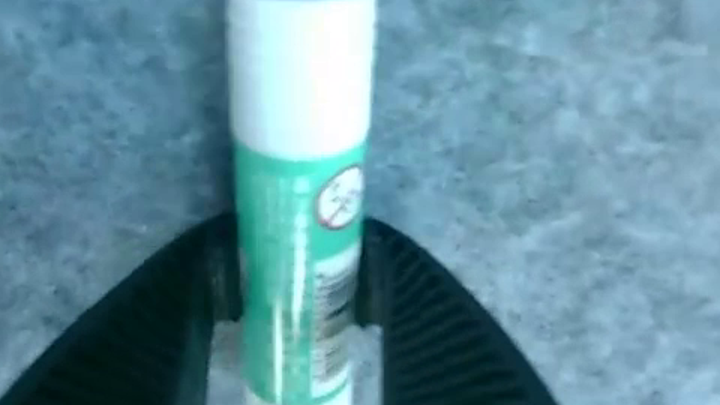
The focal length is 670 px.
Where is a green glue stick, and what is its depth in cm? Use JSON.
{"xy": [302, 21], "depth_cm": 8.6}
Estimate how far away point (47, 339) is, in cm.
13.4
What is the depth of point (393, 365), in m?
0.090
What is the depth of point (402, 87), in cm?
10.9
